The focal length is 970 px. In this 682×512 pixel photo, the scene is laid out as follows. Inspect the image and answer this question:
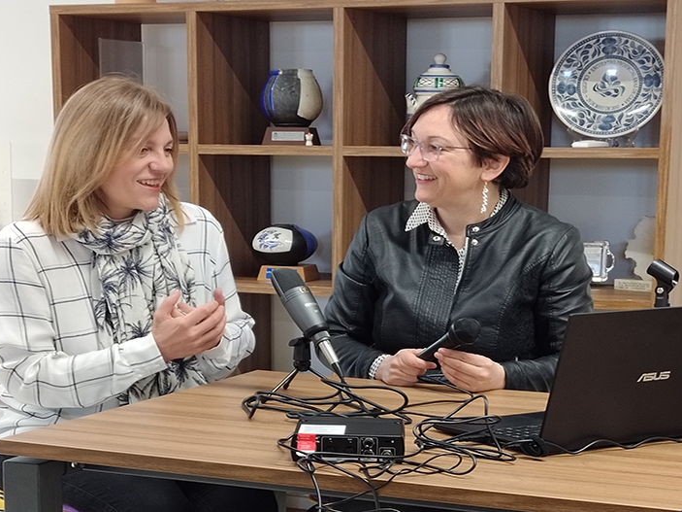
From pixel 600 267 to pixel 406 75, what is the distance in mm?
904

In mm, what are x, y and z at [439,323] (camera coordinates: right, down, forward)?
(225, 152, 2200)

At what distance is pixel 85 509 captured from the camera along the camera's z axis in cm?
184

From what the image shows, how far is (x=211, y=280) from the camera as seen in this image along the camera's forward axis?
229 centimetres

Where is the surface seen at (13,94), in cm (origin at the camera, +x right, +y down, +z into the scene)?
(-121, -59, 358)

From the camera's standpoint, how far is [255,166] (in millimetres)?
3315

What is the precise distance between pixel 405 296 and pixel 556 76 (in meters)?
1.00

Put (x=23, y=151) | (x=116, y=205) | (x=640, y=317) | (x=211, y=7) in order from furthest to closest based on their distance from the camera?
1. (x=23, y=151)
2. (x=211, y=7)
3. (x=116, y=205)
4. (x=640, y=317)

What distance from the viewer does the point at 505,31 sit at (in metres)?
2.68

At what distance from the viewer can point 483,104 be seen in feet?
7.46

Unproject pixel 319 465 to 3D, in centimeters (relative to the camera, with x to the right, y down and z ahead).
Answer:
(-3, 30, 139)

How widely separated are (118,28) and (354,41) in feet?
3.20

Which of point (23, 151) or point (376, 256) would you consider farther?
point (23, 151)

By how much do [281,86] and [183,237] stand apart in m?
0.96

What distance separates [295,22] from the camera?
129 inches

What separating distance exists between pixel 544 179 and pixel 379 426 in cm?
171

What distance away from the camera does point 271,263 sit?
3.16 m

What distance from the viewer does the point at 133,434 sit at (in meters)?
1.57

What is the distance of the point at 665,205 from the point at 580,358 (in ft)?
4.15

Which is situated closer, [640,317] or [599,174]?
[640,317]

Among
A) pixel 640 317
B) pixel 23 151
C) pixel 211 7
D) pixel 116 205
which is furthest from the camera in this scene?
pixel 23 151

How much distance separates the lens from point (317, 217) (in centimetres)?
334

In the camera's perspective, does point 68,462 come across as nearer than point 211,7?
Yes
